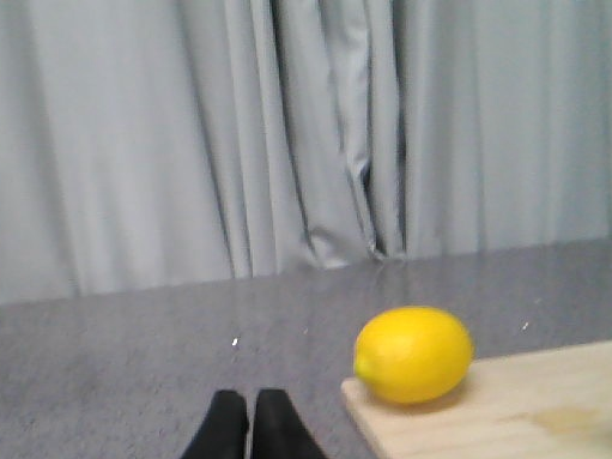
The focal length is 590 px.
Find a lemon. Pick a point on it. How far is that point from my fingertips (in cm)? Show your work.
Where the fingertips would meet: pixel (248, 431), depth ≈ 11.6 cm
Lemon: pixel (413, 352), depth ≈ 37.8 cm
Ahead = object depth - fingertip depth = 37.8 - 11.6 = 26.2 cm
Right of the fingertips ≈ 10.4 cm
Down from the fingertips ≈ 2.4 cm
Distance = √(ahead² + right² + down²) = √(26.2² + 10.4² + 2.4²) = 28.3 cm
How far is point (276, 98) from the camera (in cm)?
68.9
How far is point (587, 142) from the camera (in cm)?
77.4
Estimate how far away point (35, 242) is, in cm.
72.0
